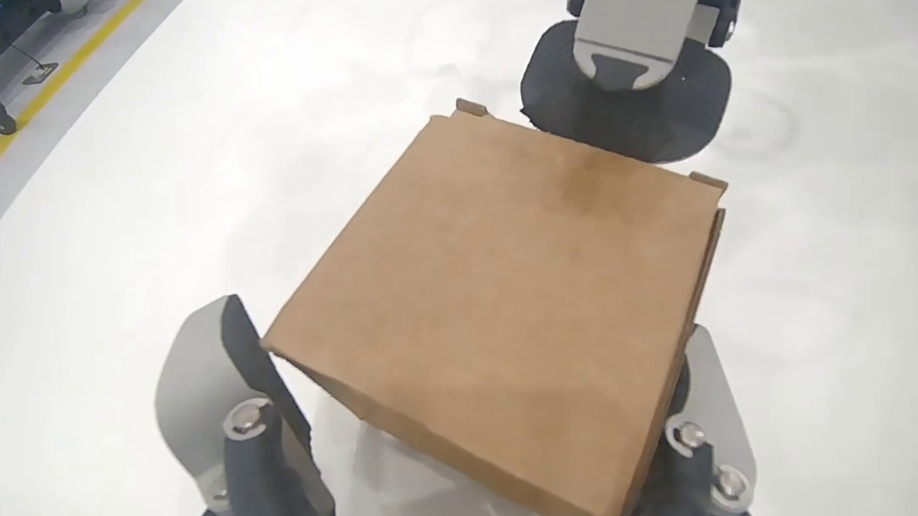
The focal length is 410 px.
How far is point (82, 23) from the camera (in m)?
1.591
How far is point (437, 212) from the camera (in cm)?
10.4
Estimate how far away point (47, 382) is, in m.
0.164
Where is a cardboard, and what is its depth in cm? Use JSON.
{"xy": [505, 302], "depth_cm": 9.2}
